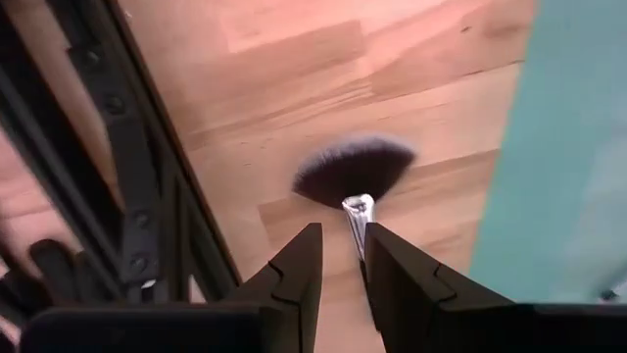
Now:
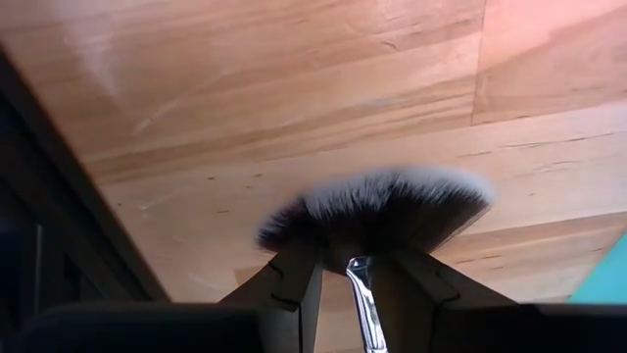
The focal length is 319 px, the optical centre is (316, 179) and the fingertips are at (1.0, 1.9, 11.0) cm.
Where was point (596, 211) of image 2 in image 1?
[470, 151]
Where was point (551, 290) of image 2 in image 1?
[465, 216]
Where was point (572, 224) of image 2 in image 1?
[462, 160]
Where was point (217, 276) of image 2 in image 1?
[246, 209]
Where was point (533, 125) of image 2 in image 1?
[411, 99]
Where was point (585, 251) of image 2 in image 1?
[474, 182]
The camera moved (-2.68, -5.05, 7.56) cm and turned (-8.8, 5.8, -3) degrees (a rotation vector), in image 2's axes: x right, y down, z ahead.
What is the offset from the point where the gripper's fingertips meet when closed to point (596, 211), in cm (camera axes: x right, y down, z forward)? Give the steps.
In image 1: (470, 151)
Lens distortion: small
With the camera's turn undone = (470, 151) rotated by (8.8, -5.8, 3) degrees = (437, 110)
Shift in x = 437 - 596 = -159 px
Pixels from centre = 437 - 316 = 121 px
Depth = (focal length * move right - pixels from centre * move ahead) / shift = (319 * (-2.68) - 121 * 7.56) / (-159) = (-854.92 - 914.76) / (-159) = -1769.68 / (-159) = 11.1 cm
Right of the camera: about 9.9 cm
Down from the camera: about 1.1 cm
Offset = (right, down, depth) - fingertips = (9.9, 1.1, 11.1) - (1.0, 1.9, 11.0) = (8.9, -0.8, 0.1) cm
Between the fingers? no
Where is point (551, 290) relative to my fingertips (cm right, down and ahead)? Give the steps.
In image 1: (465, 216)
Lens distortion: small
With the camera's turn undone = (465, 216) rotated by (8.8, -5.8, 3) degrees = (426, 173)
Shift in x = 426 - 551 = -125 px
Pixels from centre = 426 - 316 = 110 px
Depth = (focal length * move right - pixels from centre * move ahead) / shift = (319 * (-2.68) - 110 * 7.56) / (-125) = (-854.92 - 831.6) / (-125) = -1686.52 / (-125) = 13.5 cm
Right of the camera: about 10.1 cm
Down from the camera: about 4.8 cm
Offset = (right, down, depth) - fingertips = (10.1, 4.8, 13.5) - (1.0, 1.9, 11.0) = (9.1, 2.9, 2.5) cm
Between the fingers? no
